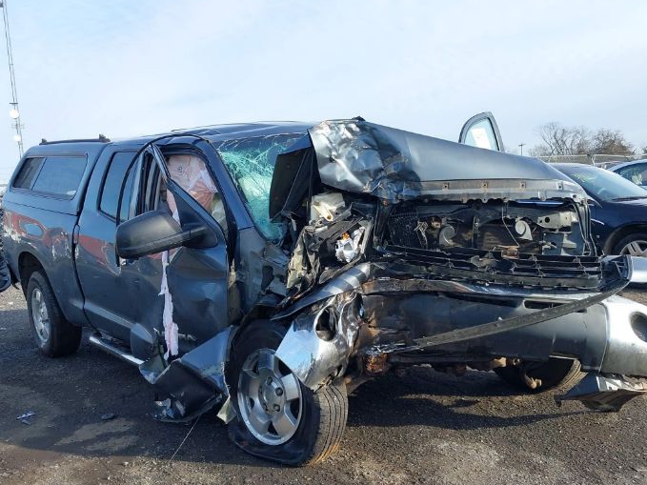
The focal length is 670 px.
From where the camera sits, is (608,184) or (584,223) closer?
(584,223)

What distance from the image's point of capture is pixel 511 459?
3734 mm

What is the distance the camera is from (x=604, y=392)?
11.4 feet

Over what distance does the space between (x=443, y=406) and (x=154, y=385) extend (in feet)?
6.40

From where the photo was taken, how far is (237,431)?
401 cm

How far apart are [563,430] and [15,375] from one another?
4.60 m

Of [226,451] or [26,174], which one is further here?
[26,174]

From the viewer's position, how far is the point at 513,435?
13.3 feet

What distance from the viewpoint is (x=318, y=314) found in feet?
11.3

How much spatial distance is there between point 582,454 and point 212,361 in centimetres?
222

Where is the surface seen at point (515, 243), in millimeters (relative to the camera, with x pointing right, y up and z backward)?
(1132, -6, -3915)

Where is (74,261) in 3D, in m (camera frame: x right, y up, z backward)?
(-2.04, -0.16, -5.52)

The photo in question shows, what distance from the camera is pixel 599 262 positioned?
12.2 feet

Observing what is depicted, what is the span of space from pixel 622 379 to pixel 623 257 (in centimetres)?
74

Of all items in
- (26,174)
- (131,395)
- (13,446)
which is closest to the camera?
(13,446)

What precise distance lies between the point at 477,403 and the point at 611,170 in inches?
297

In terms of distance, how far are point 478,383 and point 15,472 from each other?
318cm

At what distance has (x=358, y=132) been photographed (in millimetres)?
3770

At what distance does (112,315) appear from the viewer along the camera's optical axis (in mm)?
5178

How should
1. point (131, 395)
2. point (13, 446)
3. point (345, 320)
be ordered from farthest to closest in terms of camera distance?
point (131, 395) > point (13, 446) > point (345, 320)

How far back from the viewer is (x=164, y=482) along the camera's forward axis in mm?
3654

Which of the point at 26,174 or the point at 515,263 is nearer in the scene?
the point at 515,263

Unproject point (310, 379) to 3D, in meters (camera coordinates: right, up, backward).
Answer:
(-0.07, -0.70, -3.40)
